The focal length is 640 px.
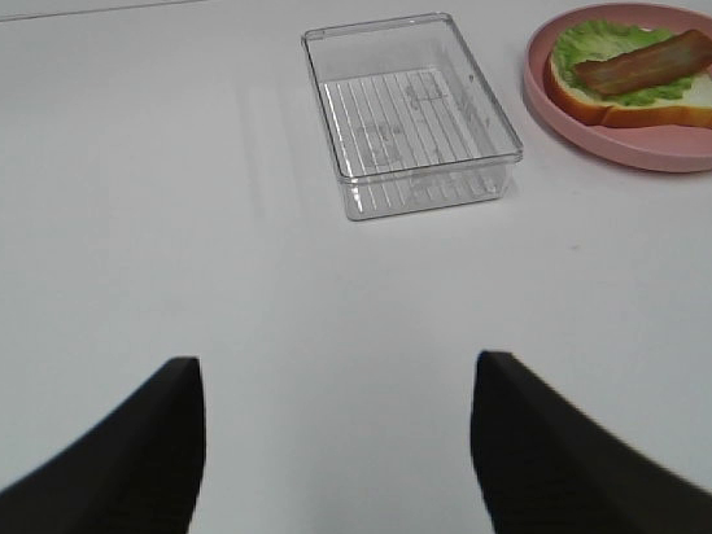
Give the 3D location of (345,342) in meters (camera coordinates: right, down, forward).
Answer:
(-0.007, 0.048, 0.411)

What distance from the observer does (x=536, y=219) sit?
47.7cm

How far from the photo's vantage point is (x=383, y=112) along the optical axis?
552 millimetres

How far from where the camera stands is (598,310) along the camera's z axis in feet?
1.405

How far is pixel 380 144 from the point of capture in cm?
52.7

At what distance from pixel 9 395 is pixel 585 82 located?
483 mm

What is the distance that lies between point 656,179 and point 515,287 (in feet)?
0.527

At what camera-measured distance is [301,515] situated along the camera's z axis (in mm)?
348

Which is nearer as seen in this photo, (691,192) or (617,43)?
(691,192)

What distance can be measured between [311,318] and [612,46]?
14.55 inches

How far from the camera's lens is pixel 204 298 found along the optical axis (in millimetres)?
432

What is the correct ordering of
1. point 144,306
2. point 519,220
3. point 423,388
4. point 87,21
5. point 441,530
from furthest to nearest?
point 87,21, point 519,220, point 144,306, point 423,388, point 441,530

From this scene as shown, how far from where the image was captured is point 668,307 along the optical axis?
0.430m

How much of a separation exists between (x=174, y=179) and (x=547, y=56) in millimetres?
346

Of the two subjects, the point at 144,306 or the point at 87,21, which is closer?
the point at 144,306

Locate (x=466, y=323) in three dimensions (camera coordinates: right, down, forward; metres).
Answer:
(0.071, 0.036, 0.422)

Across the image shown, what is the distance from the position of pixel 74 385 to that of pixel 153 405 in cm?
33.2

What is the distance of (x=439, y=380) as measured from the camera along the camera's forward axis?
0.396m

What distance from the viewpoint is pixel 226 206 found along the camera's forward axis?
0.484 meters

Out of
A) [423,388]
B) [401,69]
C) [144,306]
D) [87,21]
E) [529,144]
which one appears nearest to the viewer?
[423,388]

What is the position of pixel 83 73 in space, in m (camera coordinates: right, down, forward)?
(-0.255, -0.181, 0.586)

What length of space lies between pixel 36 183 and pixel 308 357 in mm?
270

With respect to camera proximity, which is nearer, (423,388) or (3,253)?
(423,388)
